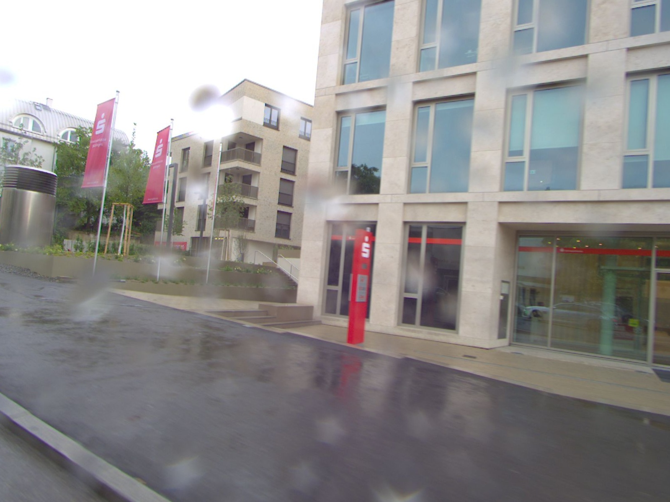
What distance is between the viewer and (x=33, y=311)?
711 centimetres

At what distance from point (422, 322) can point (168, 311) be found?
7.47 m

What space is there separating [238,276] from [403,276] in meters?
9.94

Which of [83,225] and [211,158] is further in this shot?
[83,225]

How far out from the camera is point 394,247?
13.1 m

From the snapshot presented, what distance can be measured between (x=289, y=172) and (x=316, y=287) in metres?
25.6

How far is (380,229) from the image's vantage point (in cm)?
1338

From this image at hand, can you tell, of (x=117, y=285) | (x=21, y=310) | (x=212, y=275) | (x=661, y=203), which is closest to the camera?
(x=21, y=310)

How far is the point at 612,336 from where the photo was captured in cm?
1168

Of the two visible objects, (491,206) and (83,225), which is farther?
(83,225)

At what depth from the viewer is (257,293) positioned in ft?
64.6

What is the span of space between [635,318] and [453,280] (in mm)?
4728

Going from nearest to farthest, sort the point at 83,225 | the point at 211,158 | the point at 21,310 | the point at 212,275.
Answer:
the point at 21,310 → the point at 212,275 → the point at 211,158 → the point at 83,225

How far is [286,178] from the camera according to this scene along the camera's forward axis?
37791 mm

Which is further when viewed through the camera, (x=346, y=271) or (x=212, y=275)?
(x=212, y=275)

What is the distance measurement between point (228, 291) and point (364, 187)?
2506 centimetres

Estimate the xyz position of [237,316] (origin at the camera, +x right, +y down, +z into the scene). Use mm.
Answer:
(-2664, 1705, 11069)

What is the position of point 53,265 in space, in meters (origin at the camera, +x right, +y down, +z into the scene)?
(-8.74, 0.42, 12.38)

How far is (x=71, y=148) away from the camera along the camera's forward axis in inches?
1651

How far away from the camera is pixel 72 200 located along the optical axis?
41.3 m

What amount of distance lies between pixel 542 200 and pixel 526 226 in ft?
3.35

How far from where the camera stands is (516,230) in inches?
517

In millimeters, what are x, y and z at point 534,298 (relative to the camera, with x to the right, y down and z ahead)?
(5988, 1380, 12747)
